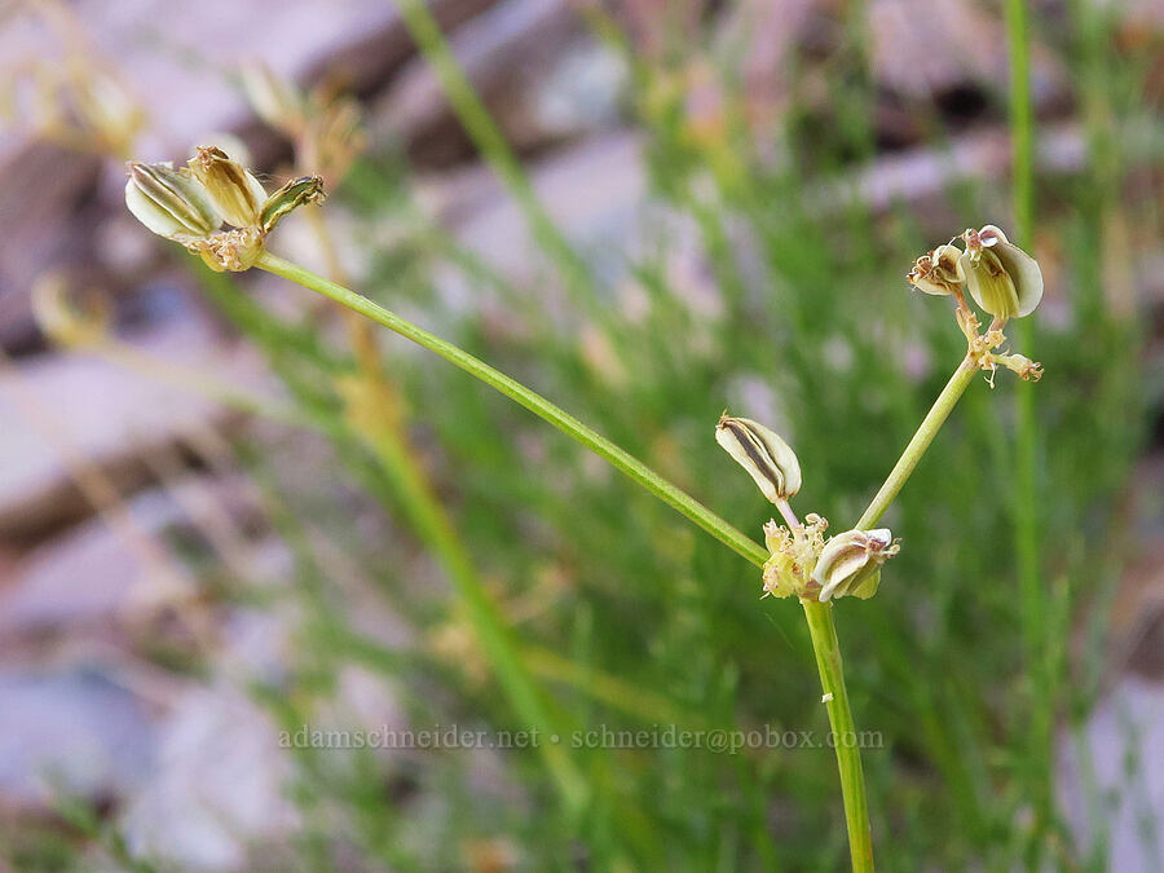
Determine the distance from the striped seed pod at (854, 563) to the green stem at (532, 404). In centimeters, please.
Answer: 2.7
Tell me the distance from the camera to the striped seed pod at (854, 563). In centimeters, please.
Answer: 12.2
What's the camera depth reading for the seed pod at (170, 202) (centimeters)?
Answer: 13.1
